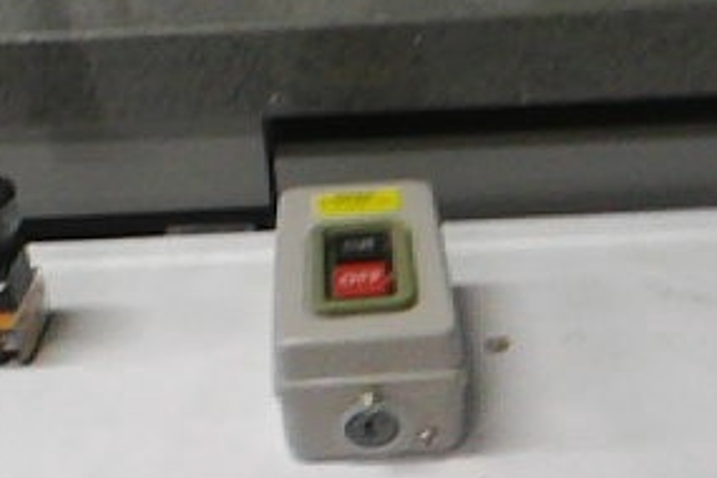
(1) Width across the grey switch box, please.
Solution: 0.057 metres.
